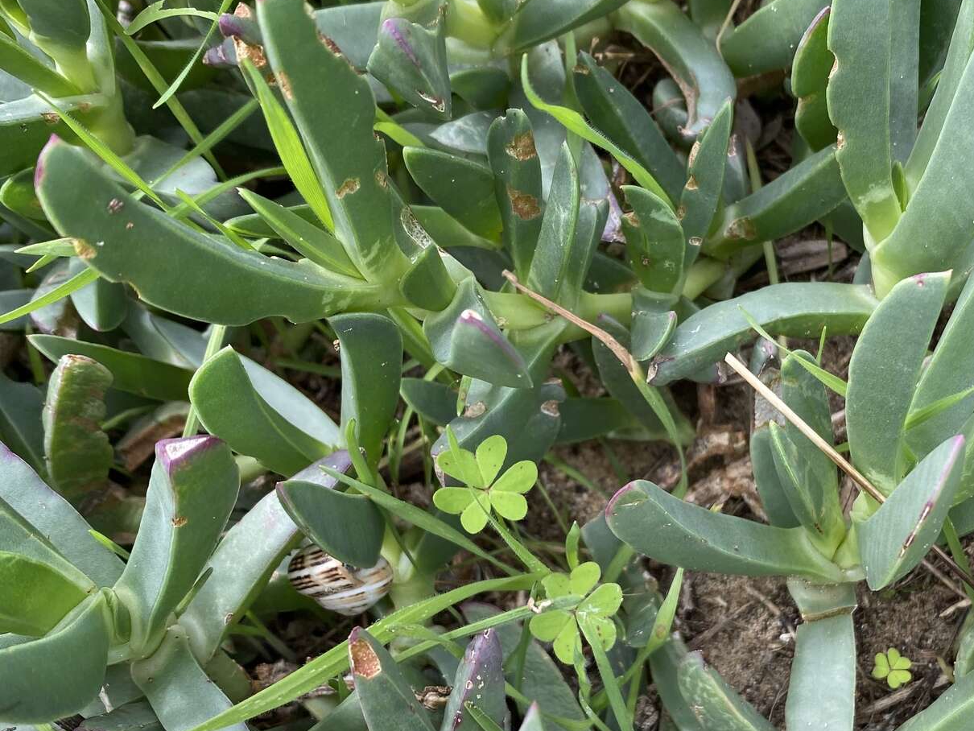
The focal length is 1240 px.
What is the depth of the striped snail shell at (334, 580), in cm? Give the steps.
Edges: (287, 569), (391, 586)
Real size ~ 2.3 cm
Size in the image = sqrt((391 - 287)**2 + (586 - 569)**2) = 105 px
Distance from the camera = focal length * real size / size in the image = 1240 * 2.3 / 105 = 27.2 cm
